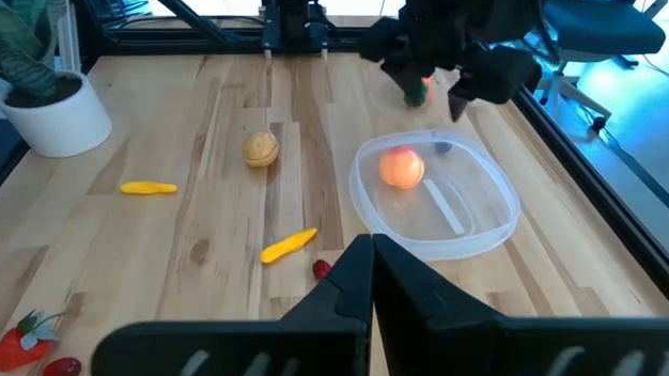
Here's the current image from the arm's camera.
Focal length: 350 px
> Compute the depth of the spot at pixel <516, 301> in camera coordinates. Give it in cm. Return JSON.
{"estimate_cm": 33.0}
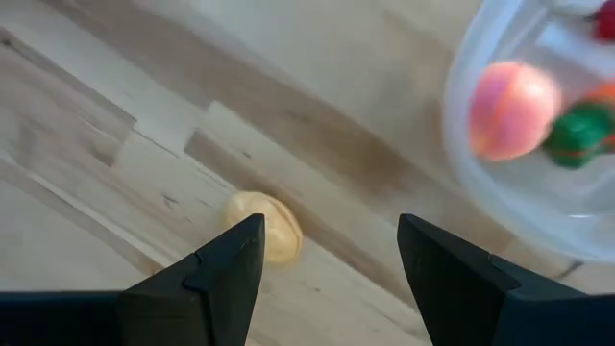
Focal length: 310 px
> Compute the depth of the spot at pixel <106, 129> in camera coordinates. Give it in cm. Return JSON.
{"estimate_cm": 23.4}
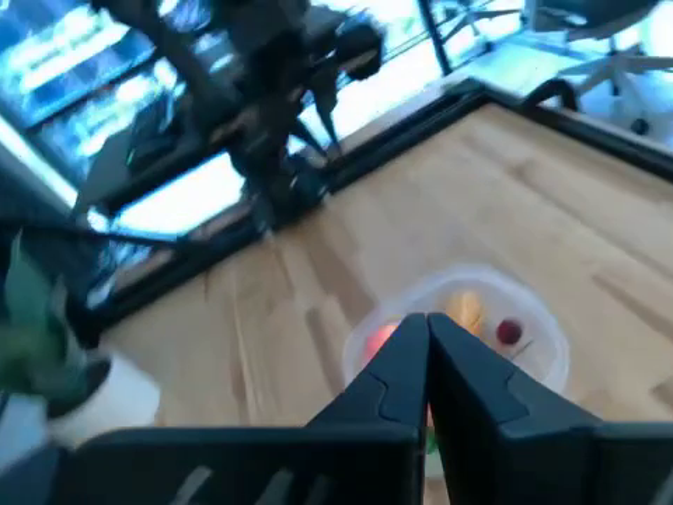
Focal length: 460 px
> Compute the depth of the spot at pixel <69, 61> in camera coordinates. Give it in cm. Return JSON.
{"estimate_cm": 278.0}
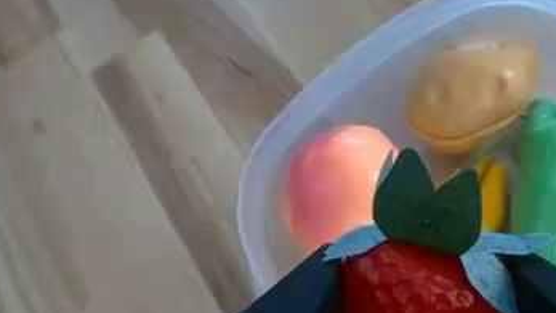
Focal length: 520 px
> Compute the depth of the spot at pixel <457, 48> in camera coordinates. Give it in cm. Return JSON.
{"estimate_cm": 20.2}
